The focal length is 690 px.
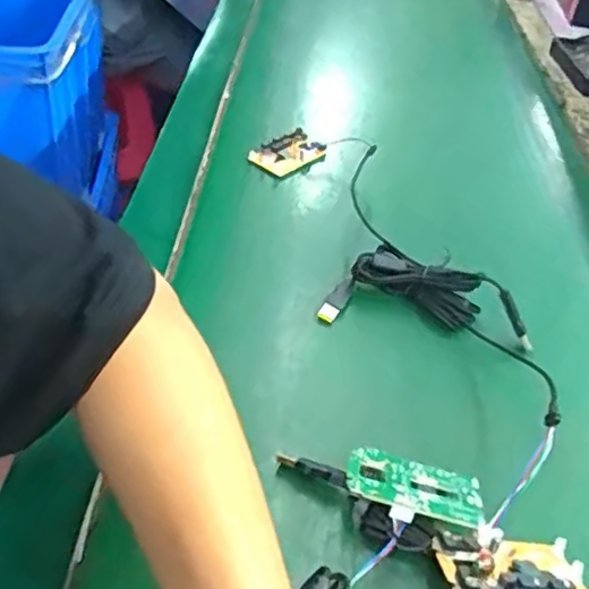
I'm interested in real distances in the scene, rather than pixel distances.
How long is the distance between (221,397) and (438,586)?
0.164 m

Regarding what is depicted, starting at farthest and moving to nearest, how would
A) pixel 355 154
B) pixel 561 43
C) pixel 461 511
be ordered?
pixel 561 43
pixel 355 154
pixel 461 511

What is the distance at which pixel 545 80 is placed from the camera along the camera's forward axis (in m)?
0.954

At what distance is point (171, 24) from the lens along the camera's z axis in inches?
58.46

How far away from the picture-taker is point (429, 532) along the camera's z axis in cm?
39.7

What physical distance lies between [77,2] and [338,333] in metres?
0.690

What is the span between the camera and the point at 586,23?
1.159m

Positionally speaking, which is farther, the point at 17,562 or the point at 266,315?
the point at 266,315

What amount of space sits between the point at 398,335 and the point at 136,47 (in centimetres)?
106.6

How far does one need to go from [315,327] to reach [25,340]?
1.858ft

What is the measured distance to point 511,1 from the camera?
3.847ft

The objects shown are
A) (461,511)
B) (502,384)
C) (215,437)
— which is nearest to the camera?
(215,437)

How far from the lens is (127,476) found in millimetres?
319

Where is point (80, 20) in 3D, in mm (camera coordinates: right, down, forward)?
(-340, -435, 1072)

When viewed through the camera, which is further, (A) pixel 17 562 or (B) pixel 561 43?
(B) pixel 561 43

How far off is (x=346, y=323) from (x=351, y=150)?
0.212 meters

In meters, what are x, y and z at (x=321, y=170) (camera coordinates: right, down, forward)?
(0.028, -0.130, 0.719)

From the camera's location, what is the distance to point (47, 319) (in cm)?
30.8

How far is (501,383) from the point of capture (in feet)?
1.682

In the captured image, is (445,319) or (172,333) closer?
(172,333)

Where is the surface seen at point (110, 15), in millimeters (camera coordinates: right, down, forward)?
(-408, -618, 1492)

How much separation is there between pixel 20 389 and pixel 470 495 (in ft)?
0.838

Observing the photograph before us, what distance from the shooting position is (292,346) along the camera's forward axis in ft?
2.811
